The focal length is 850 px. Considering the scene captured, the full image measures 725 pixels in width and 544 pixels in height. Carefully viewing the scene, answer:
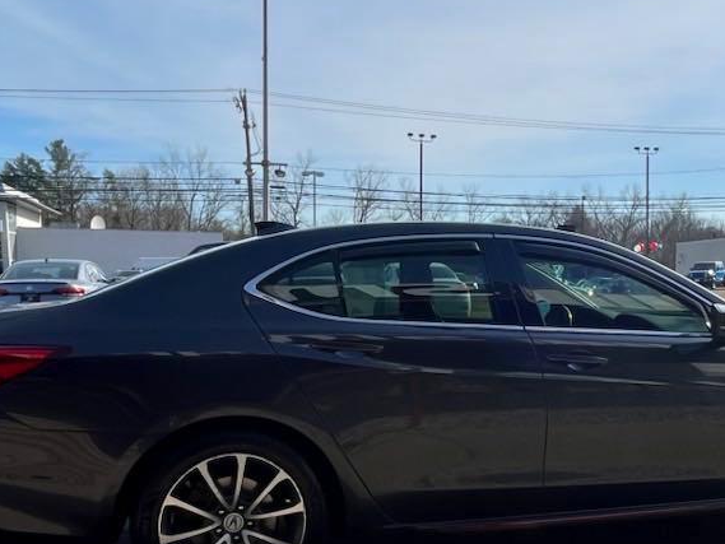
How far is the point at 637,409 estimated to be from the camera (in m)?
3.77

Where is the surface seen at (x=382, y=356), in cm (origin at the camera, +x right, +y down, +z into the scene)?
(9, 36, 359)

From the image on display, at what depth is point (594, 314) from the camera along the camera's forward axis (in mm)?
3933

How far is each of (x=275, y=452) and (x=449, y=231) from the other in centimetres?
131

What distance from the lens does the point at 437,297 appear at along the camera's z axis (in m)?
3.82

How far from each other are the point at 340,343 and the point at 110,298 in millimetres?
957

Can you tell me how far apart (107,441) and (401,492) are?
3.97 ft

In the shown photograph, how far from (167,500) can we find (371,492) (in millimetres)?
827

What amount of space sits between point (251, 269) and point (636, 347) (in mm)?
1793

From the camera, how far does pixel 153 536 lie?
343cm

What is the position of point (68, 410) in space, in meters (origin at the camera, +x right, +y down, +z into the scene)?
(-1.13, 0.55, 3.41)

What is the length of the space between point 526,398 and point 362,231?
1.07m

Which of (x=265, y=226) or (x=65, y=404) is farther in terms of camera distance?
(x=265, y=226)

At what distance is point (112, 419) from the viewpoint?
11.2ft

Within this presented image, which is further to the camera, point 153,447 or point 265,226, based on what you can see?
point 265,226

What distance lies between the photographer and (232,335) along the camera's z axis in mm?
3538

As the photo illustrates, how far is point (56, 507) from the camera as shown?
11.3 feet

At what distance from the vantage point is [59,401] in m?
3.42

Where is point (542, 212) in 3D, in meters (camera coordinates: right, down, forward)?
(14.34, -4.75, 66.83)

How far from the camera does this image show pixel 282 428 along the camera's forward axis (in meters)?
3.55
